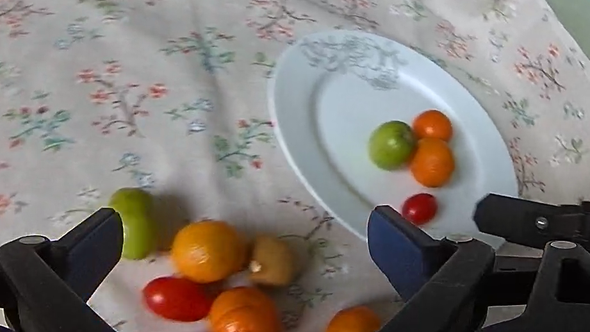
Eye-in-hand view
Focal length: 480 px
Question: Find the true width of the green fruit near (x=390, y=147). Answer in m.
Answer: About 0.031 m.

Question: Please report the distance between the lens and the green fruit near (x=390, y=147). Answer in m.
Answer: About 0.284 m.

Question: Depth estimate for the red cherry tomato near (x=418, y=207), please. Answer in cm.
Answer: About 26.8 cm.

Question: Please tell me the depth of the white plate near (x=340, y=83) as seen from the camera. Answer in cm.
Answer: About 34.5 cm.

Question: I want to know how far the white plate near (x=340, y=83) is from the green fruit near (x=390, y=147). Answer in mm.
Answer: About 76 mm.

